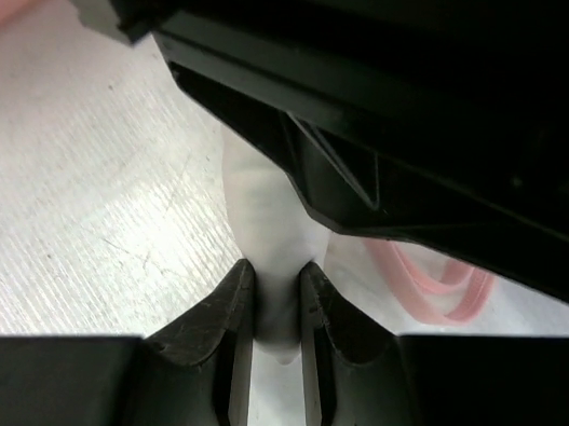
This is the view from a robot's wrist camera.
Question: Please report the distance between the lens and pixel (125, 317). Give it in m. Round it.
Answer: 0.17 m

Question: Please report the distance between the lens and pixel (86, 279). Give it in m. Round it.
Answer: 0.17 m

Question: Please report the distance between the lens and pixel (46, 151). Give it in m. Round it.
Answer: 0.16 m

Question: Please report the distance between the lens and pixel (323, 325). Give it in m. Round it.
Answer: 0.08 m

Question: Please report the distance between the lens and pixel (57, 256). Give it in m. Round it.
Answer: 0.17 m

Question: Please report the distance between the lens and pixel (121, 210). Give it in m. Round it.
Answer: 0.16 m

